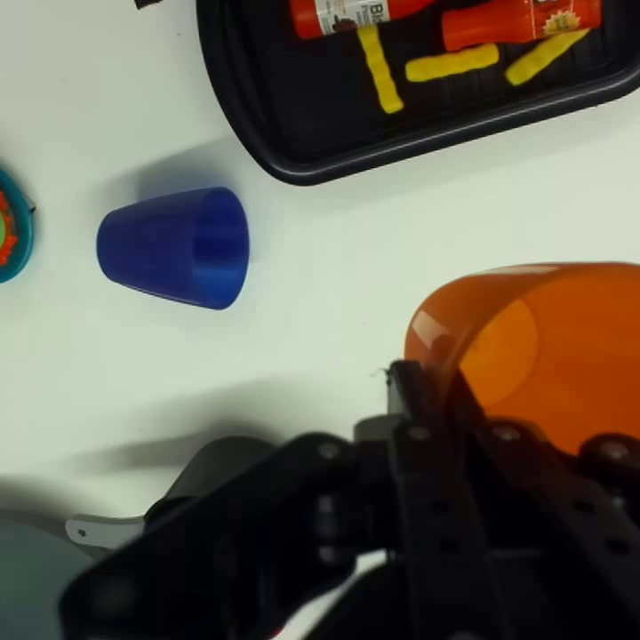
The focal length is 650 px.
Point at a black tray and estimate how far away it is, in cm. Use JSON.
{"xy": [292, 85], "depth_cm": 39.9}
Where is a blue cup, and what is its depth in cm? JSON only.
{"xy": [174, 243], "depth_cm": 38.6}
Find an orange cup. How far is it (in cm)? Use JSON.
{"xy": [593, 349], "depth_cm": 19.6}
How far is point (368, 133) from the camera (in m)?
0.401
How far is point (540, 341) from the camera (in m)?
0.216
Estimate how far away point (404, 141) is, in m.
0.379
